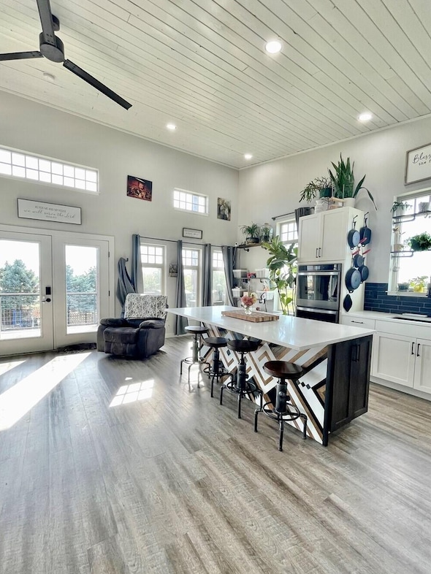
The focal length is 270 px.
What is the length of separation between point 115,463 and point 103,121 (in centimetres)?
559

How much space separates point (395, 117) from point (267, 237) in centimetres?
301

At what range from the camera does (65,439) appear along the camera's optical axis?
2.34 m

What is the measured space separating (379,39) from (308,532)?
4.31m

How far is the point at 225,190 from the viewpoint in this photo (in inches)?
278

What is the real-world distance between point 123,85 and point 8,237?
3.01m

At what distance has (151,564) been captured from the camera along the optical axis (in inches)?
51.5

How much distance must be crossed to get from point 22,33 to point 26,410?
4.11m

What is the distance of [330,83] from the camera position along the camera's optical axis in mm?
3562

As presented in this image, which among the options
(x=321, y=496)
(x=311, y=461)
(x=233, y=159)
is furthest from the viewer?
(x=233, y=159)

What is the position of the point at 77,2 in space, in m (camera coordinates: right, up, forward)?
(-1.29, 2.68, 2.71)

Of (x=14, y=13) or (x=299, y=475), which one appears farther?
(x=14, y=13)

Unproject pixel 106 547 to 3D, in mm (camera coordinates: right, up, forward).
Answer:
(-572, -1370, 1389)

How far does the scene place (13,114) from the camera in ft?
15.1

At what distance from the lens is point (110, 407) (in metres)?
2.91

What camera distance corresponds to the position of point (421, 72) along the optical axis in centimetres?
321

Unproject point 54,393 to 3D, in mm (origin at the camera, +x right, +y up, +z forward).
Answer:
(-1898, -1273, 3213)

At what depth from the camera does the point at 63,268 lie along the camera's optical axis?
200 inches

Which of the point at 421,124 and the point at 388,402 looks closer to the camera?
the point at 388,402

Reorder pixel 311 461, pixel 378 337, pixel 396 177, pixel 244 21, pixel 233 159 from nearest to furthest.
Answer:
pixel 311 461
pixel 244 21
pixel 378 337
pixel 396 177
pixel 233 159

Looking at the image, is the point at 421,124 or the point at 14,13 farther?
the point at 421,124

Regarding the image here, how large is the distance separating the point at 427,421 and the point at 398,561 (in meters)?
1.85

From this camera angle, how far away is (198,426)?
255cm
